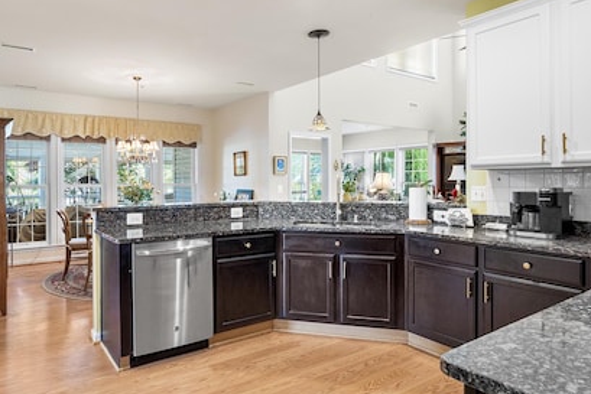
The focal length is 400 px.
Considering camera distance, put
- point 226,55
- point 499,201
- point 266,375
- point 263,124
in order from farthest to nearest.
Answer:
point 263,124 → point 226,55 → point 499,201 → point 266,375

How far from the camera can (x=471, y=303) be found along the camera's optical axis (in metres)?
2.83

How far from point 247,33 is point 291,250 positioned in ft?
6.83

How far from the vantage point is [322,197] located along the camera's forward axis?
25.0 ft

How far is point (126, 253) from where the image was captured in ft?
8.39

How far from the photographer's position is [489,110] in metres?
3.01

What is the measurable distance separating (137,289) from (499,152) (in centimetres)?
261

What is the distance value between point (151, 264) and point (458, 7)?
3.10 m

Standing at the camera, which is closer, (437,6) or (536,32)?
(536,32)

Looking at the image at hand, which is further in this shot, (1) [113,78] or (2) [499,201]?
(1) [113,78]

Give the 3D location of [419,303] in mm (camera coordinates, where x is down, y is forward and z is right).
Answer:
(769, 3154, 866)

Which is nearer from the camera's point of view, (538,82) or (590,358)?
(590,358)

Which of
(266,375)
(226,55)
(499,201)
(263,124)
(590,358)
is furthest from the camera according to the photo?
(263,124)

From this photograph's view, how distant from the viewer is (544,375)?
86 centimetres

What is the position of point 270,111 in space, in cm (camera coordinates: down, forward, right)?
(-136, 637, -43)

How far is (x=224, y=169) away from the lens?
736cm

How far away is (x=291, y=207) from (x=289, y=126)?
287cm

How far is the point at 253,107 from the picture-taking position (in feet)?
21.8

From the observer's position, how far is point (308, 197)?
307 inches

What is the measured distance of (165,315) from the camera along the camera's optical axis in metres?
2.74

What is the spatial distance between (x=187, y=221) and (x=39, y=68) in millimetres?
3019

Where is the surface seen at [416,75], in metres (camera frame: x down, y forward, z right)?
(-2.47, 8.54, 2.36)

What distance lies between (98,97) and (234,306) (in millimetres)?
4873
